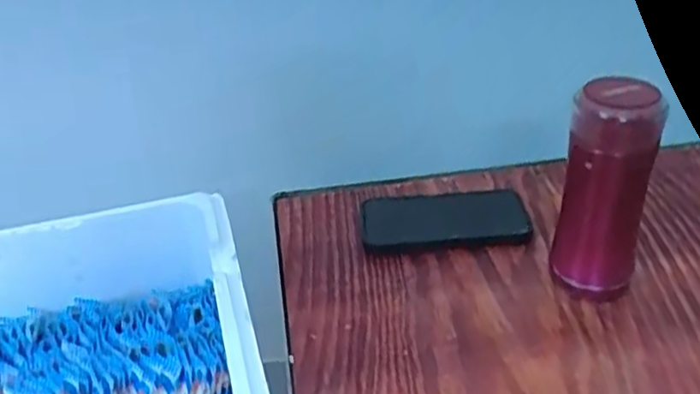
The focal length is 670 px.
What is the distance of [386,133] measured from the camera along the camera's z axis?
35.84 inches

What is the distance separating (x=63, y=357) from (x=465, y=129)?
2.018 ft

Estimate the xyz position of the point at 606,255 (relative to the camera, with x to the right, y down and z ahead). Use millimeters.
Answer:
(212, 48, 556)

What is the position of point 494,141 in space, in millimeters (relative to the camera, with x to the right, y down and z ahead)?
(223, -85, 1040)

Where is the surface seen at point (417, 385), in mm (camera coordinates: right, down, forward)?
(52, 147, 525)

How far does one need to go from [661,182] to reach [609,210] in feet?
0.807

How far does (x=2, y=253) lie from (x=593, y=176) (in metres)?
0.592

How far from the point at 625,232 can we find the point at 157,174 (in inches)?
18.03

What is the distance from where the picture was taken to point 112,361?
69.8 centimetres

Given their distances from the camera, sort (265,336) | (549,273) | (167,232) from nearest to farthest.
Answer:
1. (549,273)
2. (167,232)
3. (265,336)

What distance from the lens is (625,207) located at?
0.535m

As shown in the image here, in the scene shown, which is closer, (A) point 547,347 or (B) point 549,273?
(A) point 547,347

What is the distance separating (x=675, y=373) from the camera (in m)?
0.518

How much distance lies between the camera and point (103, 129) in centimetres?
56.0

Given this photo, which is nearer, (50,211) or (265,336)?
(50,211)

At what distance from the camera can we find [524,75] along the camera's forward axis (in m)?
0.975

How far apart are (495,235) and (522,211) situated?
0.042 m

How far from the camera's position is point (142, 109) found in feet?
1.754

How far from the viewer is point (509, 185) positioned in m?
0.739

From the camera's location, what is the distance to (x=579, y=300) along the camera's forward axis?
59.1 centimetres

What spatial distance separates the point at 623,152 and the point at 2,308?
662 mm

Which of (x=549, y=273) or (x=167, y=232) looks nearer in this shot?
(x=549, y=273)

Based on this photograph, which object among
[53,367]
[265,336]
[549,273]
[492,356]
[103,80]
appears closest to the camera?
[103,80]
